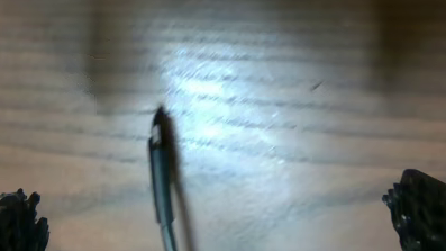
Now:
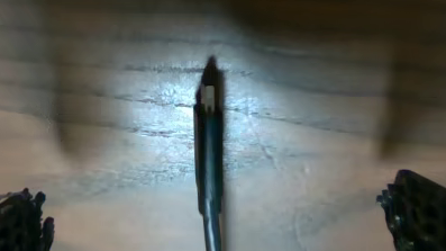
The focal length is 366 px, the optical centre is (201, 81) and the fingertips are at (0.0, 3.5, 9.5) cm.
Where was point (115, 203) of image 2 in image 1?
[101, 215]
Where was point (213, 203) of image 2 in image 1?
[165, 214]
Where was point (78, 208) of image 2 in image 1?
[71, 221]
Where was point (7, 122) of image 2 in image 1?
[16, 154]
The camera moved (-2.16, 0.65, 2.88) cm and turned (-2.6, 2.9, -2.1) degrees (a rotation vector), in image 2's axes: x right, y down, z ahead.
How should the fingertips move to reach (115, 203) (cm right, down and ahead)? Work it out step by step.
Match in image 1: (101, 215)
Lens distortion: small
With the camera's turn undone = (101, 215) rotated by (2.6, -2.9, 2.1) degrees = (78, 194)
Shift in x = 78 - 115 = -37 px
Pixels from centre = 78 - 201 = -123 px
Depth = (focal length · move right - pixels from centre · move ahead) / shift = (366 · (-2.16) - (-123) · 2.88) / (-37) = (-790.56 - (-354.24)) / (-37) = -436.32 / (-37) = 11.8 cm
Right of the camera = (x - centre x) · depth / focal length = (115 - 201) · 11.8 / 366 = -2.8 cm
Down from the camera = (y - centre y) · depth / focal length = (203 - 81) · 11.8 / 366 = 3.9 cm
From the fingertips = (right, down, depth) - fingertips = (-2.8, 3.9, 11.8) - (0.0, 3.5, 9.5) = (-2.8, 0.4, 2.3) cm
Between the fingers? no
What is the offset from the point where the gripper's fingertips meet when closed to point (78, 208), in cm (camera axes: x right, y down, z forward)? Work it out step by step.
Match in image 1: (71, 221)
Lens distortion: small
With the camera's turn undone = (71, 221) rotated by (2.6, -2.9, 2.1) degrees = (47, 200)
Shift in x = 47 - 78 = -31 px
Pixels from centre = 47 - 201 = -154 px
Depth = (focal length · move right - pixels from centre · move ahead) / shift = (366 · (-2.16) - (-154) · 2.88) / (-31) = (-790.56 - (-443.52)) / (-31) = -347.04 / (-31) = 11.2 cm
Right of the camera = (x - centre x) · depth / focal length = (78 - 201) · 11.2 / 366 = -3.8 cm
Down from the camera = (y - centre y) · depth / focal length = (208 - 81) · 11.2 / 366 = 3.9 cm
From the fingertips = (right, down, depth) - fingertips = (-3.8, 3.9, 11.2) - (0.0, 3.5, 9.5) = (-3.8, 0.4, 1.7) cm
Between the fingers? maybe
